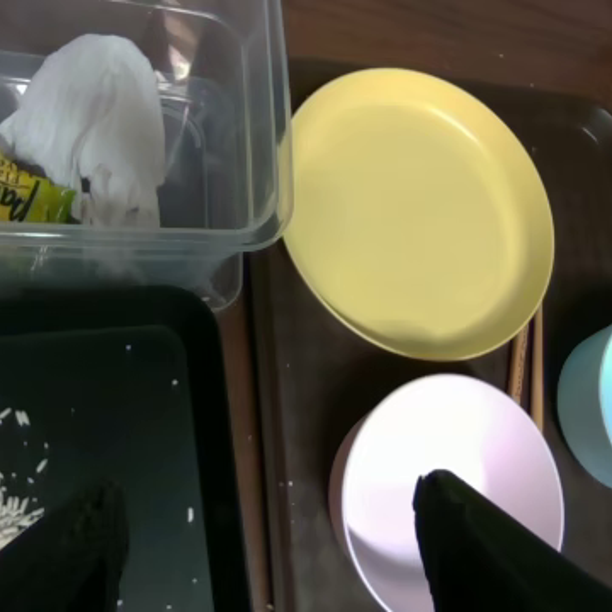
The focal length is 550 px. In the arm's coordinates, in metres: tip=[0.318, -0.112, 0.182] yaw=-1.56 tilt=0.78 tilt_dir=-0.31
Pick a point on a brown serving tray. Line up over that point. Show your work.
Brown serving tray: pixel (327, 374)
Where the gripper would land: (148, 475)
Offset right in the image ≈ 0.093 m
Offset up in the image ≈ 0.053 m
Image right, in the arm's axes = (cos(yaw), sin(yaw)) = (cos(-1.56), sin(-1.56)) = (0.011, -1.000)
Image up, in the arm's axes = (-sin(yaw), cos(yaw)) = (1.000, 0.011)
Move = offset right × image right + offset up × image up = 0.093 × (0.011, -1.000) + 0.053 × (1.000, 0.011) = (0.054, -0.092) m
Goal = tip + move = (0.318, -0.112) + (0.054, -0.092) = (0.372, -0.204) m
Distance to move = √(0.054² + (-0.092)²) = 0.107 m
Lined up before the move (within 0.02 m)? 0.107 ≥ 0.02, so no
